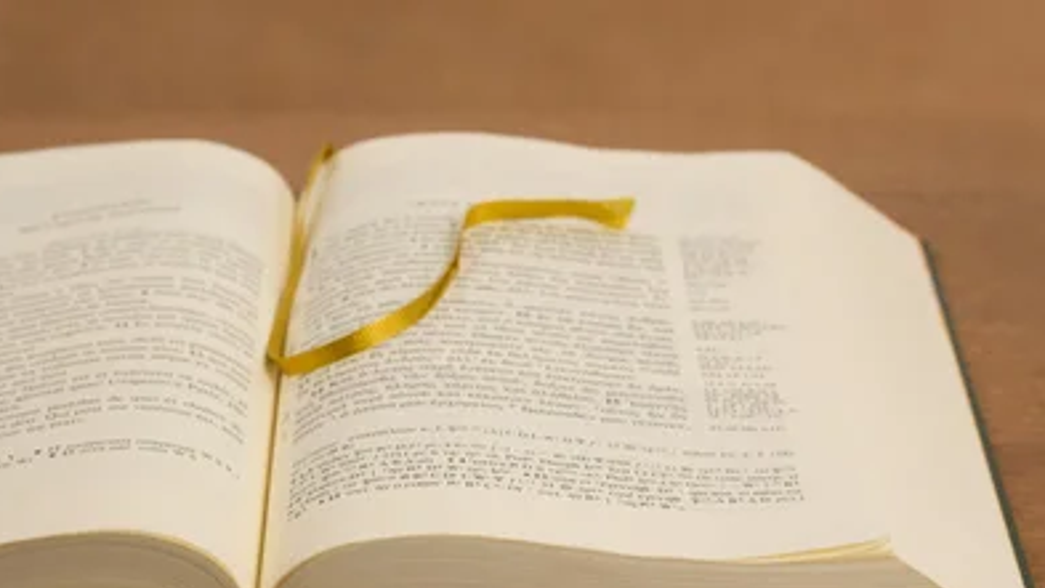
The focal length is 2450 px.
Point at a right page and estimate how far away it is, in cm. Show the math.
Location: (602, 363)
Edge pixels: (293, 341), (958, 384)
Span in pixels = √((958 − 293)² + (384 − 341)²) = 666 px
Actual span ≈ 14.1 cm
Distance from the camera = focal length × actual span / span in pixels = 2450 × 14.1 / 666 = 51.9 cm
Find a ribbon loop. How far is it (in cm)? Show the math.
Location: (429, 294)
Edge pixels: (275, 320), (631, 200)
Span in pixels = √((631 − 275)² + (320 − 200)²) = 376 px
Actual span ≈ 8.1 cm
Distance from the camera = focal length × actual span / span in pixels = 2450 × 8.1 / 376 = 52.8 cm
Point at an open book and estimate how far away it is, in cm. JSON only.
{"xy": [341, 485], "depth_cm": 49.4}
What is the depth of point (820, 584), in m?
0.480
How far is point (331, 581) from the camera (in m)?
0.484
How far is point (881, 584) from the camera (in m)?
0.480
